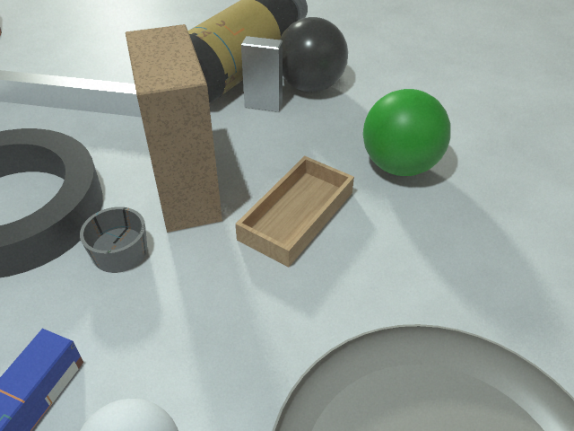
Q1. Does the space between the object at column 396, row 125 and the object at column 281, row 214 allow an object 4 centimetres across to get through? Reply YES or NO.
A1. NO

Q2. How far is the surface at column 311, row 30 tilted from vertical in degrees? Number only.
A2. 67

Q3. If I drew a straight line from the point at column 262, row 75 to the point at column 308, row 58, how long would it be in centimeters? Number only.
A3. 4

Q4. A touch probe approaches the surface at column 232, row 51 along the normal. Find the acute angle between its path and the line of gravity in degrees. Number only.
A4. 59

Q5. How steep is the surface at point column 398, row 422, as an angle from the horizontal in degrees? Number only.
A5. 0

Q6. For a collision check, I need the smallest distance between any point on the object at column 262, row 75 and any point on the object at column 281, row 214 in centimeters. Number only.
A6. 7

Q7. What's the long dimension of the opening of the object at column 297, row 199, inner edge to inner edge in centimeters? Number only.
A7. 7

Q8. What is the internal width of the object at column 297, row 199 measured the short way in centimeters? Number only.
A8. 3

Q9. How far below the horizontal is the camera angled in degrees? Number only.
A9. 45

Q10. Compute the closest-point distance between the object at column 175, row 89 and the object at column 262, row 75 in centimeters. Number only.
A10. 7

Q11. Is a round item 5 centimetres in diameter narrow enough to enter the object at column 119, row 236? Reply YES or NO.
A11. NO

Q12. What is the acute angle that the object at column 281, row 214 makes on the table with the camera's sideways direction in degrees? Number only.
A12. 56

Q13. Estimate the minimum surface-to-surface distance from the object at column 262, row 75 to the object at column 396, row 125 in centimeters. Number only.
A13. 8

